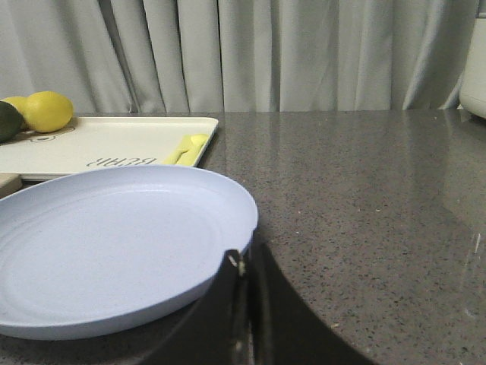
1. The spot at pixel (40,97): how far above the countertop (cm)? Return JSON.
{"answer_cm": 6.5}
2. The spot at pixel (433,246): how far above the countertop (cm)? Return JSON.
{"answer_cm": 0.0}
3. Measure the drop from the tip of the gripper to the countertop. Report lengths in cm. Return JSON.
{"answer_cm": 9.6}
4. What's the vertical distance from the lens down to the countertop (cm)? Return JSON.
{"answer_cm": 16.9}
